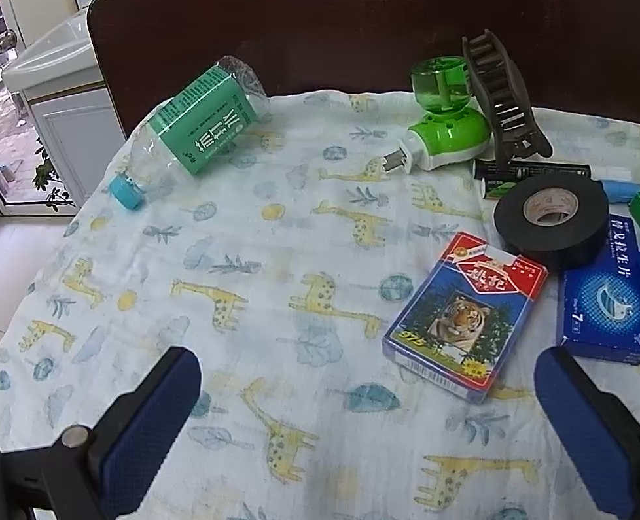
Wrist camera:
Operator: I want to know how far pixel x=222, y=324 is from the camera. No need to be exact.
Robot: 23 cm
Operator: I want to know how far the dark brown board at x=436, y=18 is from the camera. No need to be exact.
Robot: 27 cm
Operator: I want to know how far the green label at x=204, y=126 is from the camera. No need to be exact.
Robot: 30 cm
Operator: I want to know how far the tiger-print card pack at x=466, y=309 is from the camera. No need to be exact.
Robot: 19 cm
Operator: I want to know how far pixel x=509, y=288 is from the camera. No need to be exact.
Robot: 20 cm
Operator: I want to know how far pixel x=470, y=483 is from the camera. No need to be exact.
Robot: 15 cm
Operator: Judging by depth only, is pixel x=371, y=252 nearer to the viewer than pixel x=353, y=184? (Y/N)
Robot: Y
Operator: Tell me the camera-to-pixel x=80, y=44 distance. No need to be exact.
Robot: 52 cm
